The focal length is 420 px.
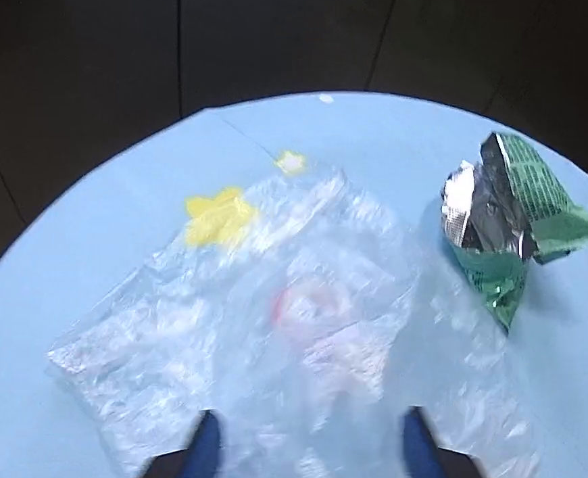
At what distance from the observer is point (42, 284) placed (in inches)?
6.49

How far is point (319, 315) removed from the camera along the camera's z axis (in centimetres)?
17.2

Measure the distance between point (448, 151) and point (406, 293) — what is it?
125 millimetres

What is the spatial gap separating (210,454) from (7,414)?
0.099m

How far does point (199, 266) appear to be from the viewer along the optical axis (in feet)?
0.591

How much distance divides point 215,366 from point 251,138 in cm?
13.8

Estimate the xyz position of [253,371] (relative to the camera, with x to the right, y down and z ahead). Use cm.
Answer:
(-1.6, 5.1, 15.4)

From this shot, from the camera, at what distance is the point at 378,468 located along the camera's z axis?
13.5 centimetres

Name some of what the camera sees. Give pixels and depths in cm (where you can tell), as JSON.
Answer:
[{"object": "crumpled clear plastic bag", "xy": [298, 339]}, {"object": "crumpled green snack wrapper", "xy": [507, 224], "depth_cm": 18.0}]

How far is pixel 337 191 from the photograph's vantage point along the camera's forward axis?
220mm

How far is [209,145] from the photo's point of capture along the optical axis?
0.231m

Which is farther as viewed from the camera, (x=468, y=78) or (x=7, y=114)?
(x=468, y=78)

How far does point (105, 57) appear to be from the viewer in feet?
1.748

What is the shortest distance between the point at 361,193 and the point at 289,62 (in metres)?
0.518

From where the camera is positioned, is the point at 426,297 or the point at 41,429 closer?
the point at 41,429

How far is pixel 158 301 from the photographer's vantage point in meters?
0.167

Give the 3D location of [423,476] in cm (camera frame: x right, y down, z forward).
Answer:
(3.2, 5.8, 8.6)

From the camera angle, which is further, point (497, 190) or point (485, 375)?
point (497, 190)
